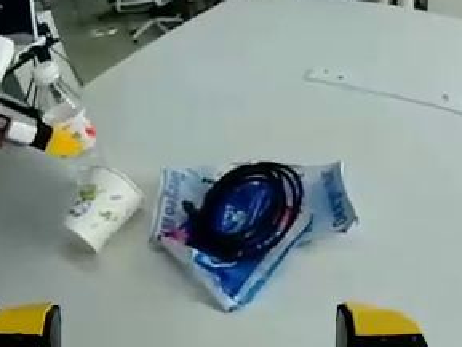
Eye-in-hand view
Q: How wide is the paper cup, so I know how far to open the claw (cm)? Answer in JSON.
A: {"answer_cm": 8.0}
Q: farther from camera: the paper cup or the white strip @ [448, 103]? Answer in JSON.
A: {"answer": "white strip"}
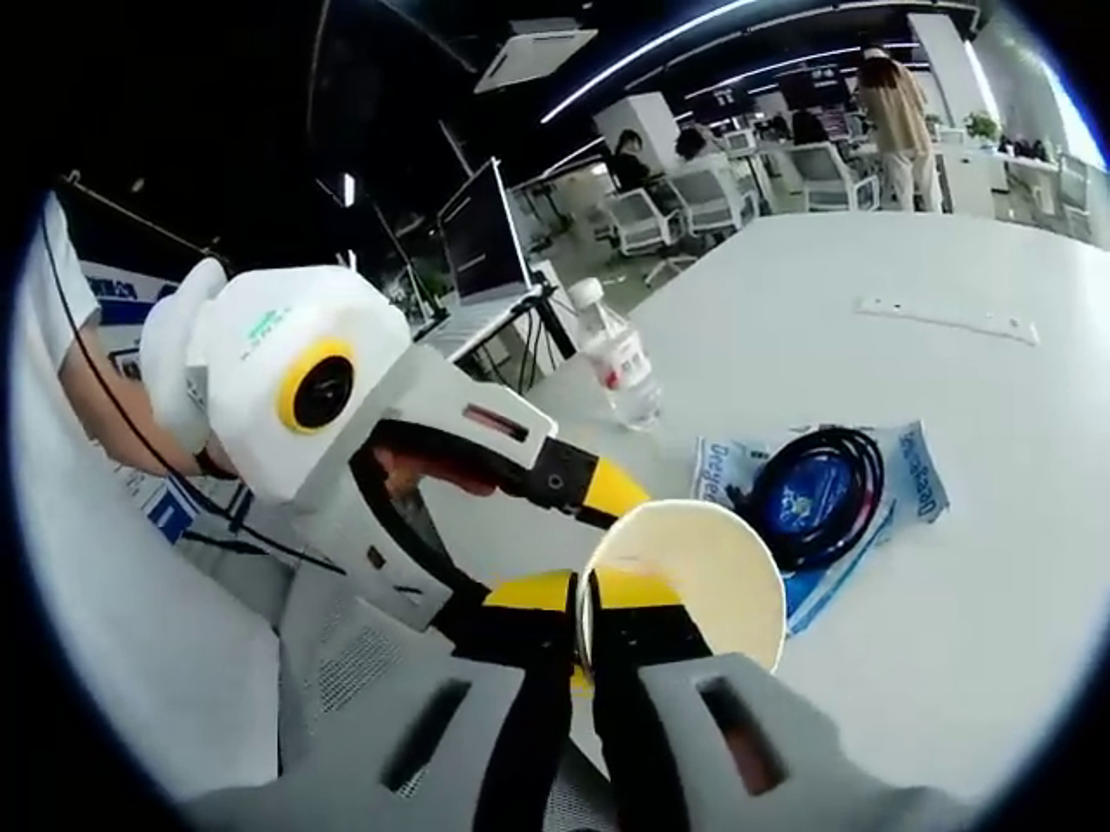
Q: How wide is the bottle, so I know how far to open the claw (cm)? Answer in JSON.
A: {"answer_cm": 5.4}
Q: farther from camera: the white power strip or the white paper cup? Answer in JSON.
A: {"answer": "white power strip"}
